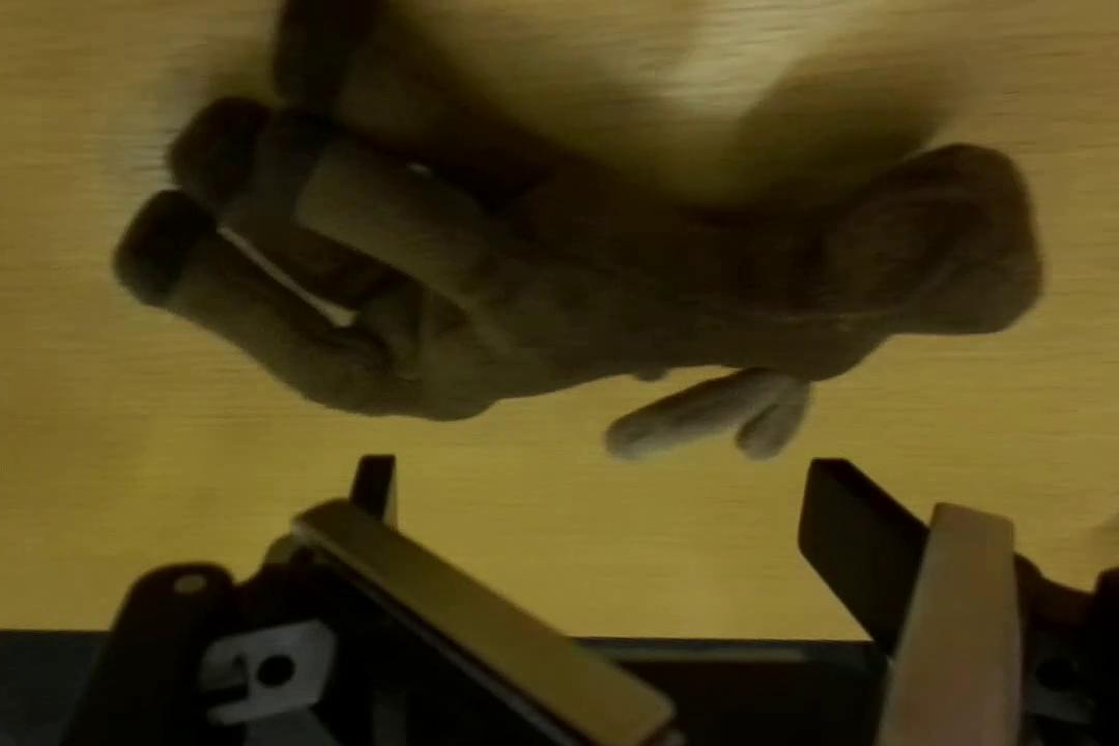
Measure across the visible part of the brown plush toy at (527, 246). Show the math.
True size: about 19.1 cm
Endpoints: (170, 162), (894, 334)
Apparent size = sqrt((894 - 170)^2 + (334 - 162)^2) = 744 px
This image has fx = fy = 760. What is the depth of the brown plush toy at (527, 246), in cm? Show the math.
Distance = focal length * true size / apparent size = 760 * 19.1 / 744 = 19.5 cm
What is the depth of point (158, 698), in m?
0.082
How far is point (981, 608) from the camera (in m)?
0.096
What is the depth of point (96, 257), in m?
0.256
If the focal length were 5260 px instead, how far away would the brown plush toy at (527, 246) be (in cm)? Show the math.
Distance = focal length * true size / apparent size = 5260 * 19.1 / 744 = 135.0 cm
